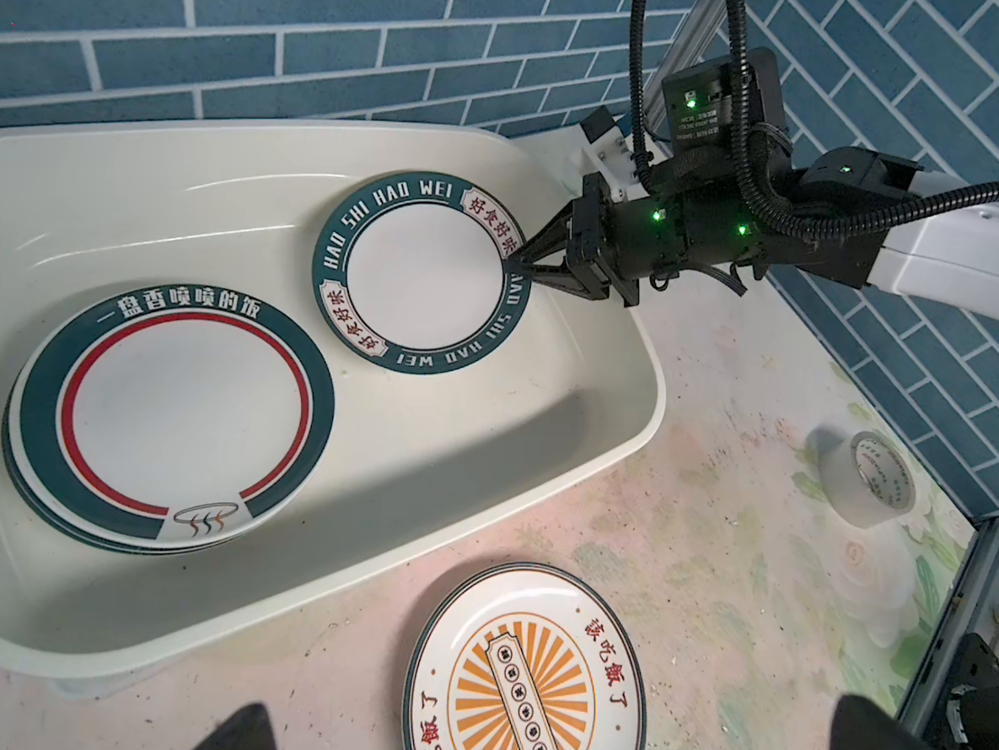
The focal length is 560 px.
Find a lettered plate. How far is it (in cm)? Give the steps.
Position in the image: (169, 414)
Edges: (168, 283), (168, 551)
Size in the image = 551 - 283 = 268 px
Real size: about 18.0 cm
Depth = focal length * real size / size in the image = 560 * 18.0 / 268 = 37.6 cm
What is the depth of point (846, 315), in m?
0.804
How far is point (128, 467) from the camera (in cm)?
35.4
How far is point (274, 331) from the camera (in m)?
0.425
